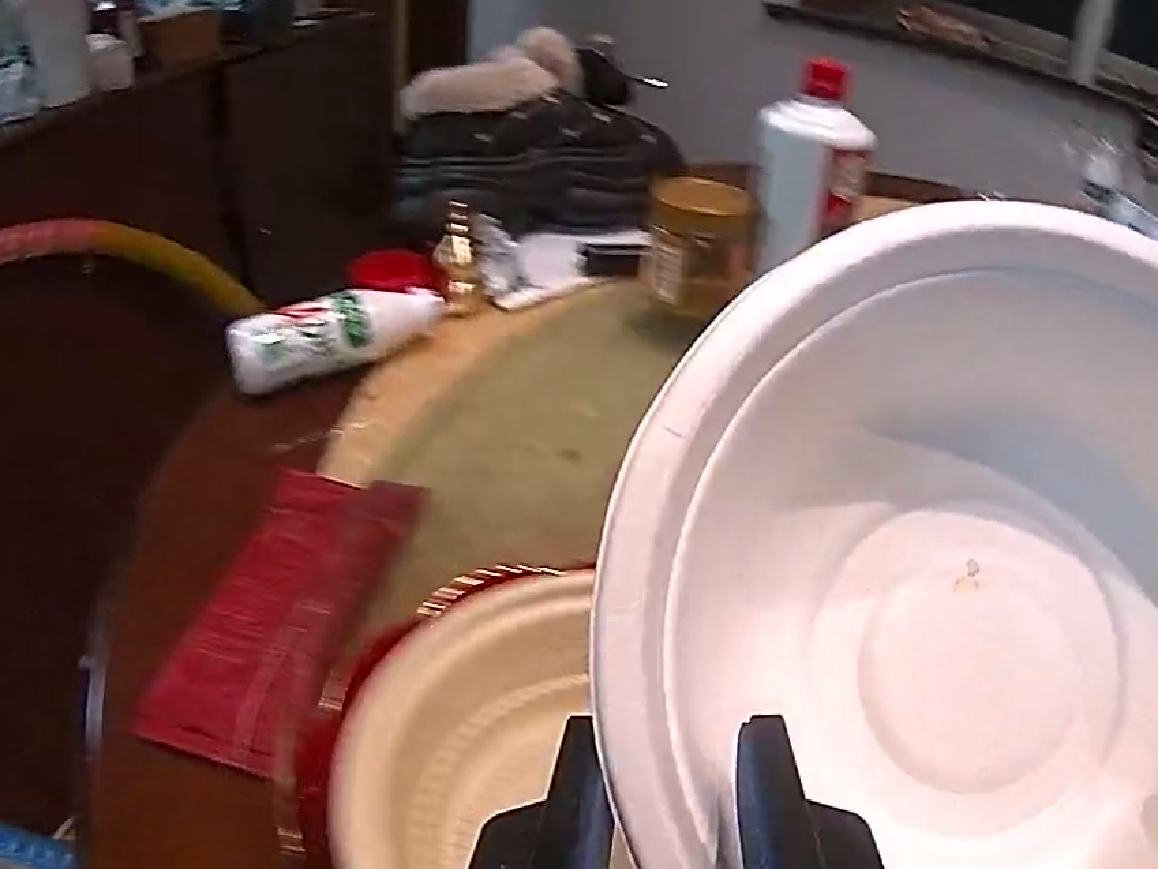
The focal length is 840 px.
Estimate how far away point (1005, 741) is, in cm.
15.2
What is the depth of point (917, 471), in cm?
16.2
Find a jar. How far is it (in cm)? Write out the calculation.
Pixel: (701, 223)
Endpoints: (649, 241), (750, 254)
Size in pixels = √((750 - 649)² + (254 - 241)²) = 102 px
Real size ≈ 6.9 cm
Distance from the camera = focal length · real size / size in pixels = 840 · 6.9 / 102 = 56.8 cm
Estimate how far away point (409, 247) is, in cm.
62.4
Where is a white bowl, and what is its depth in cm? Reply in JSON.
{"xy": [989, 499], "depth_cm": 16.4}
